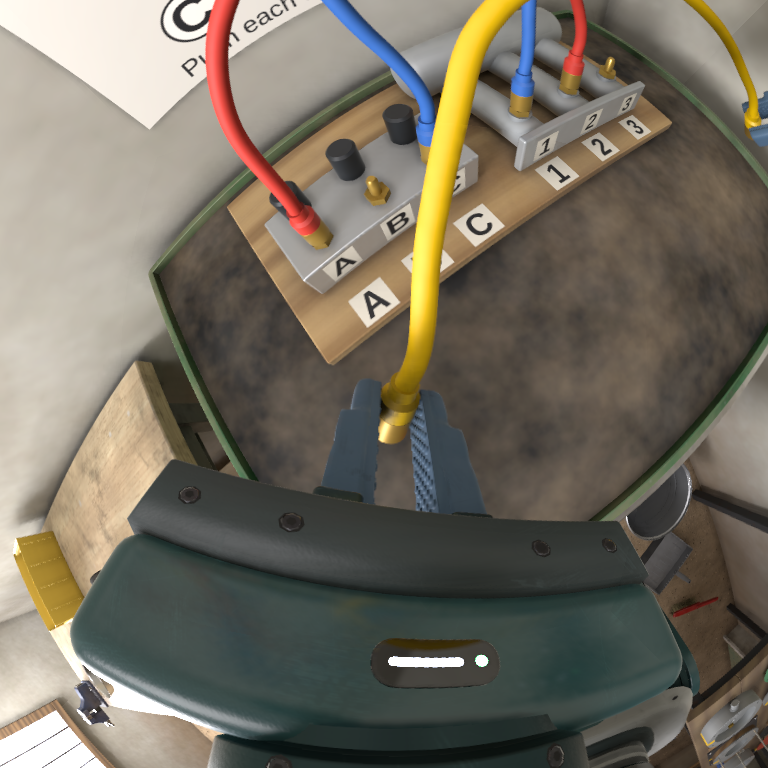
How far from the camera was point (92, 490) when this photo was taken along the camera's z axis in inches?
17.73

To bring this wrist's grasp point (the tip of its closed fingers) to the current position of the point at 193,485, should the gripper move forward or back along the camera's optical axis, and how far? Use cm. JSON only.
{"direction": "back", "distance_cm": 9.6}

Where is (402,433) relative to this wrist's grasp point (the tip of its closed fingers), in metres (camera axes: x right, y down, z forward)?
(0.003, 0.013, -0.001)

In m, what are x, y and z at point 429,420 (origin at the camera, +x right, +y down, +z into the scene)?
(0.017, 0.014, 0.125)

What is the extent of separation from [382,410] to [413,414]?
1.3cm

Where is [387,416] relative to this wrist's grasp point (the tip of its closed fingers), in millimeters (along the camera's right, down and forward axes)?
(-4, 5, -12)

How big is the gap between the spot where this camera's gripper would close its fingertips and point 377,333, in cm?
11.1

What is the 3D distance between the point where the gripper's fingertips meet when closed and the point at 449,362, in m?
0.100

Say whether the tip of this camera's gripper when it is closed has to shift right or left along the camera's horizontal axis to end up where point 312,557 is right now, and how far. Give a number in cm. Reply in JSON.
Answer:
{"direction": "left", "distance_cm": 1.8}

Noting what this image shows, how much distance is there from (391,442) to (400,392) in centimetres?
3.4

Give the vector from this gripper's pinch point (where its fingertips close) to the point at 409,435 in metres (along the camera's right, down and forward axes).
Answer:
(0.013, 0.029, 0.092)

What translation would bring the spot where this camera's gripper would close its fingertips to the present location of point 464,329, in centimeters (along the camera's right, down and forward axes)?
(5.3, -4.9, 8.6)

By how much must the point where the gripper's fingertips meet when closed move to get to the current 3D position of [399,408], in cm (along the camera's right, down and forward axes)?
(0.1, 0.1, -1.7)

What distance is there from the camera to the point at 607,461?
0.209 m

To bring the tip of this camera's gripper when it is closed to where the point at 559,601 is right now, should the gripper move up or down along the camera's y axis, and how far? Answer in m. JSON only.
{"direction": "down", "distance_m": 0.031}

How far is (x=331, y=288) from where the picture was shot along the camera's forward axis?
0.249 metres

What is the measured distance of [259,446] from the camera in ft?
0.891

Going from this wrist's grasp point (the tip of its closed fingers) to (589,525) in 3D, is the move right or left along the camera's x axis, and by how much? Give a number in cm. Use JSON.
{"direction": "right", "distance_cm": 4.4}

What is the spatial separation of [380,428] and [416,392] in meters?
0.028

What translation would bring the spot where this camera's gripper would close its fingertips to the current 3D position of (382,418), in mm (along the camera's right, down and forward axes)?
(-6, 6, -8)
